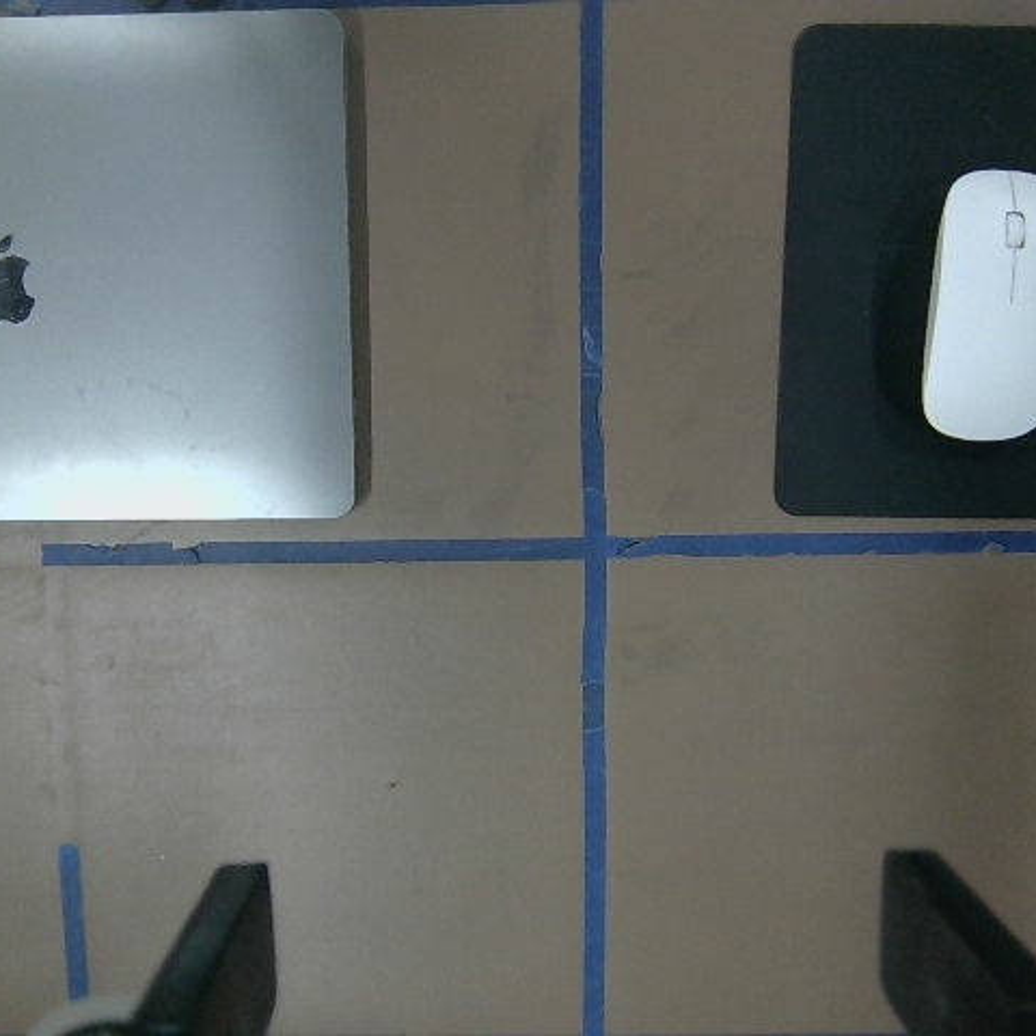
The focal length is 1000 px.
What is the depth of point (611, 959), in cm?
47.2
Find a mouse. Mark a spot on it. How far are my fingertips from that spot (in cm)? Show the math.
Where the fingertips would meet: at (570, 879), depth ≈ 16.0 cm
Mouse: at (1002, 290), depth ≈ 40.7 cm
Ahead = object depth - fingertip depth = 40.7 - 16.0 = 24.7 cm
Right of the fingertips ≈ 19.4 cm
Down from the fingertips ≈ -15.0 cm
Straight-line distance = sqrt(ahead^2 + right^2 + down^2) = sqrt(24.7^2 + 19.4^2 + (-15.0)^2) = 34.8 cm
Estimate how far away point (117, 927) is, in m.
0.474
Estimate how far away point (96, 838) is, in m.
0.468
